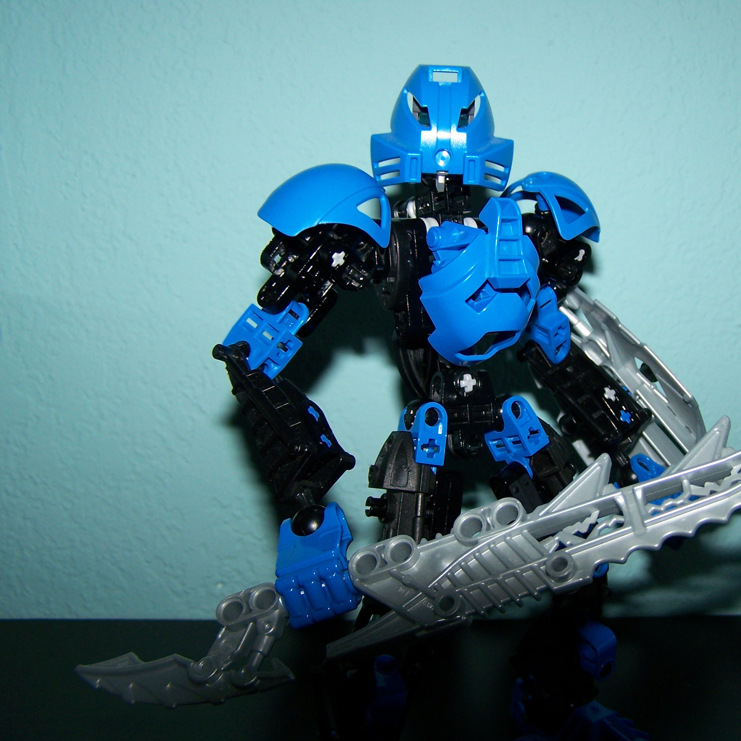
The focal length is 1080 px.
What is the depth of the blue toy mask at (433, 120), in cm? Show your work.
Opposite edges: (370, 142), (512, 142)
Actual size ≈ 3.8 cm
Apparent size = 512 - 370 = 142 px
Depth = focal length * actual size / apparent size = 1080 * 3.8 / 142 = 28.9 cm
